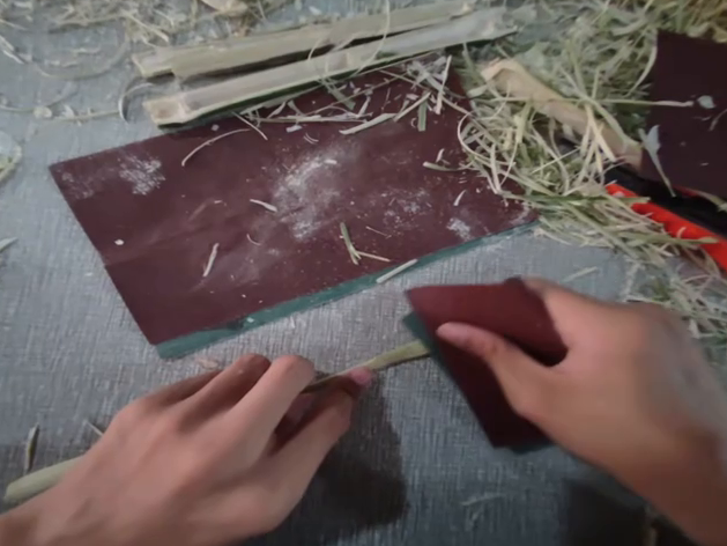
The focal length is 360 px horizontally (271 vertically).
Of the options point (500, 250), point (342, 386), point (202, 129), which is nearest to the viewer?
point (342, 386)

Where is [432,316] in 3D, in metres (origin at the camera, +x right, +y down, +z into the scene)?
(0.035, 0.030, 0.191)

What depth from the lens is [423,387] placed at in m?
0.190

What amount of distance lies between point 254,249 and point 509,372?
0.459 ft

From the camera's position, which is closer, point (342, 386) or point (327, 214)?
point (342, 386)

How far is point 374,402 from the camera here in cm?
18.4

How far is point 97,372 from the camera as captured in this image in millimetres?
156

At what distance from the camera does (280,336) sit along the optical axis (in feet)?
0.586

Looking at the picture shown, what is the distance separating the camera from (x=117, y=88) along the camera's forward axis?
7.10 inches

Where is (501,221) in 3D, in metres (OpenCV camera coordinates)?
(0.075, -0.037, 0.214)

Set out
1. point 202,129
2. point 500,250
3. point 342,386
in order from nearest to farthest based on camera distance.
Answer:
point 342,386 → point 202,129 → point 500,250

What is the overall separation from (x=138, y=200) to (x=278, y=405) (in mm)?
146

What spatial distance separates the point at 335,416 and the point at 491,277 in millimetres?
129

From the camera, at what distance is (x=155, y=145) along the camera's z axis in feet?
0.582

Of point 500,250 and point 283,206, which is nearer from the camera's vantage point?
point 283,206

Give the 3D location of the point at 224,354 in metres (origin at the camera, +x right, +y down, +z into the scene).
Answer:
(-0.068, 0.054, 0.171)

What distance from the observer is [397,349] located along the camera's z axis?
0.619 ft

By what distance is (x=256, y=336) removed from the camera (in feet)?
0.576

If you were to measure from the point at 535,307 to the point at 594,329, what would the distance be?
0.075 ft

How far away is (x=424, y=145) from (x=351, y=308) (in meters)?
0.125

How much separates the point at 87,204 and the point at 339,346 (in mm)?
156

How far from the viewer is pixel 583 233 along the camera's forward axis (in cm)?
22.7
